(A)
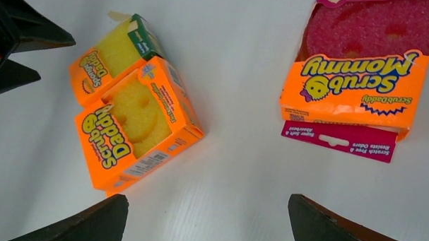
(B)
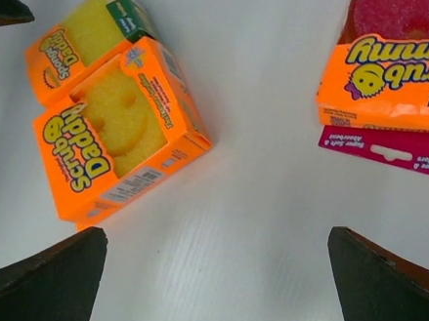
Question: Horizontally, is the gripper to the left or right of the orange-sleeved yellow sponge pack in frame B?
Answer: Right

